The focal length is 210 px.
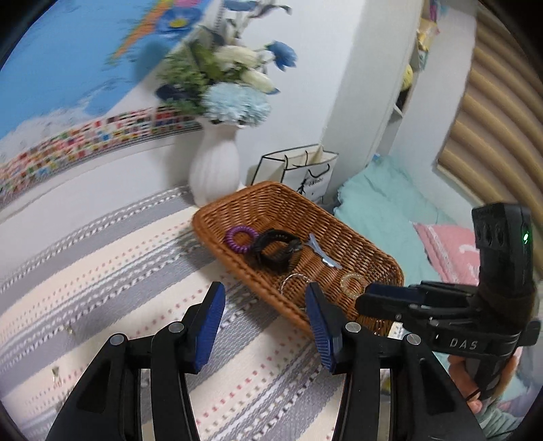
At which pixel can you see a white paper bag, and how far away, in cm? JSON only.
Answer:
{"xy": [302, 176], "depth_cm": 56.5}

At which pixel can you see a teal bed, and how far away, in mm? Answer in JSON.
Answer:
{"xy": [384, 210], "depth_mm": 582}

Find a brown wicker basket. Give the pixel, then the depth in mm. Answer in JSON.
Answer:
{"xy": [350, 234], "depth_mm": 319}

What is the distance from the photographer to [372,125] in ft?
2.028

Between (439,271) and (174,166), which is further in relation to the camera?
(439,271)

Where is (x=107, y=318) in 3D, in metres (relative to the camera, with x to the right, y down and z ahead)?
(-0.204, 0.111, 0.192)

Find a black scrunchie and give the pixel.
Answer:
[277,250]

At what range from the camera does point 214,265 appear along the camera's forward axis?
297 millimetres

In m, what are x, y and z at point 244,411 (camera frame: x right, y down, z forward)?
(-0.025, 0.194, 0.163)

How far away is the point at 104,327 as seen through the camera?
18.2 centimetres

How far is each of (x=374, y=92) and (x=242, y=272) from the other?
29.37 inches

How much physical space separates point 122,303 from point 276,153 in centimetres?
50.2

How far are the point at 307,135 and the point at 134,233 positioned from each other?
0.615 meters

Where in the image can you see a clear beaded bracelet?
(353, 284)

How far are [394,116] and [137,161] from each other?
4.473 ft

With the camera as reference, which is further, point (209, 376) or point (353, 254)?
point (353, 254)

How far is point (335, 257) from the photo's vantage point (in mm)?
330

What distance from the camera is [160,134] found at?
0.975 ft

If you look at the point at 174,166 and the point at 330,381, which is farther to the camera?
the point at 174,166

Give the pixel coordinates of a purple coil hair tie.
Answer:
(239, 238)

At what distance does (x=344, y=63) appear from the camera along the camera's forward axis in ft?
1.767

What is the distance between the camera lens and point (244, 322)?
0.795 ft

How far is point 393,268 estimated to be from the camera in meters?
0.282
